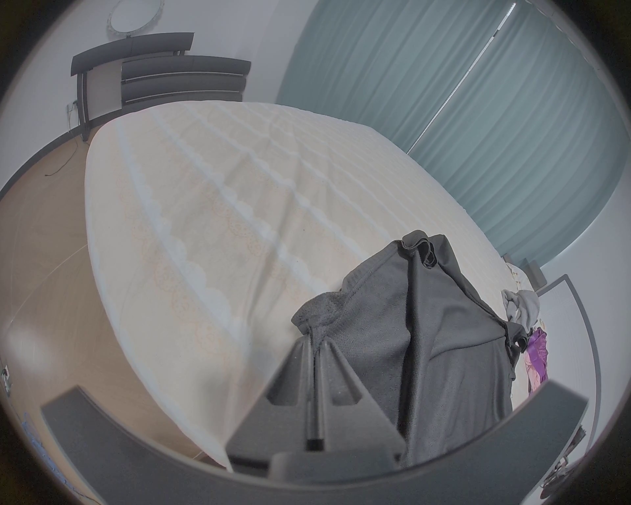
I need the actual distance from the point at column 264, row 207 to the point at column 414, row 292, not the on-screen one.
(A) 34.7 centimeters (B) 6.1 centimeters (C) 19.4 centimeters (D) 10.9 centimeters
C
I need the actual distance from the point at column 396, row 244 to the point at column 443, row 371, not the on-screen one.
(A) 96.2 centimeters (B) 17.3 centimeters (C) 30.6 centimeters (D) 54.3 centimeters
B
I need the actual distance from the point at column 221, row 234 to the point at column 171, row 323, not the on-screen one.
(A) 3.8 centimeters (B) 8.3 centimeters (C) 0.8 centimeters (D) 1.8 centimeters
B
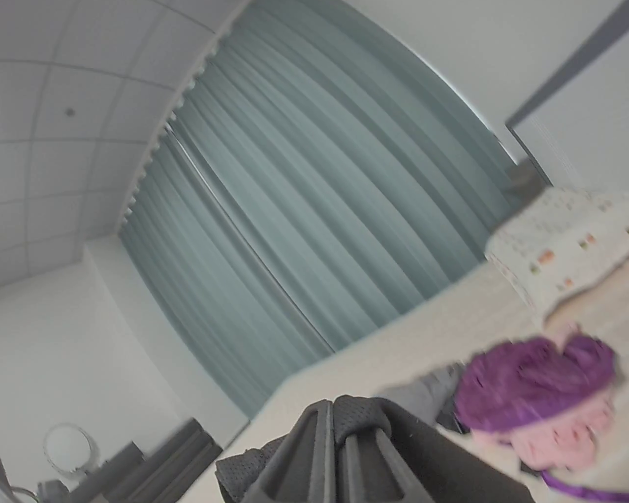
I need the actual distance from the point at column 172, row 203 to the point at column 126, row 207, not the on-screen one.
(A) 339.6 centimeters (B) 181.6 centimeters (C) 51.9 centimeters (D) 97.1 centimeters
D
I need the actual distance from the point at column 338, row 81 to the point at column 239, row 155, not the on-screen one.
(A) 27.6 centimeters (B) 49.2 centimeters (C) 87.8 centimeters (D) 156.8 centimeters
C
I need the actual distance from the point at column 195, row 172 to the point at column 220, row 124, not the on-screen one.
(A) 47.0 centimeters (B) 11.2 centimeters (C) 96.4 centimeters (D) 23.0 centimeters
A
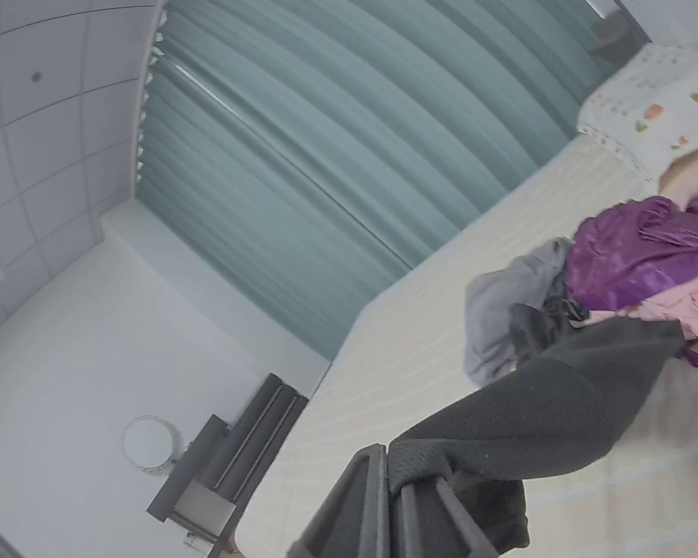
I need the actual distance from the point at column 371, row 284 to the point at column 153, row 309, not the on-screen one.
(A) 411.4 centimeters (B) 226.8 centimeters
B
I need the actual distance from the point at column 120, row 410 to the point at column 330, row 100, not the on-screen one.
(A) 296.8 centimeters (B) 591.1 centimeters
A
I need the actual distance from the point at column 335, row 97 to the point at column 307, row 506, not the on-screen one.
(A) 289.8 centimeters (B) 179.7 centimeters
B
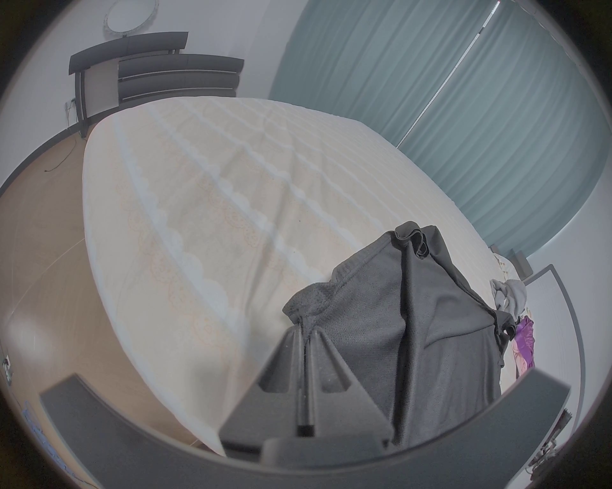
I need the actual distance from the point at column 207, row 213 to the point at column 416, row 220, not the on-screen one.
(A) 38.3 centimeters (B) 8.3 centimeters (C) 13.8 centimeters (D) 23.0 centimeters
A
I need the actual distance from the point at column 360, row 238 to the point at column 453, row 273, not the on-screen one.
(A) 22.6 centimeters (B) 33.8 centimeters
A
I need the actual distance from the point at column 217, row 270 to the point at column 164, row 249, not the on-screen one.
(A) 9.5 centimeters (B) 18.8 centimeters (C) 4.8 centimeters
C
